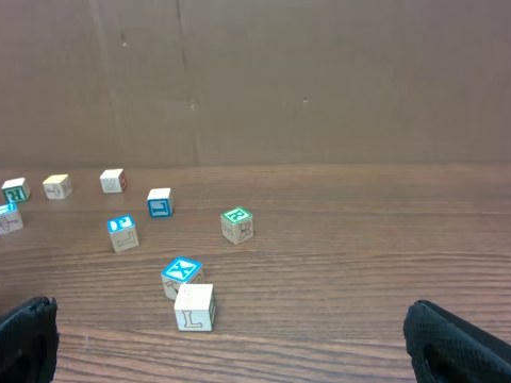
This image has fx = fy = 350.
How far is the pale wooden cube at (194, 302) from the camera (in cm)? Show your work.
Physical size ≈ 3.9 cm
Endpoints: (194, 284), (194, 330)
Apparent size = 330 - 284 = 46 px
Distance from the camera = focal length * physical size / apparent size = 350 * 3.9 / 46 = 29.7 cm
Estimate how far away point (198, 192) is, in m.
0.55
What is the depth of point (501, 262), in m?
0.36
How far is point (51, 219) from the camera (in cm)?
50.3
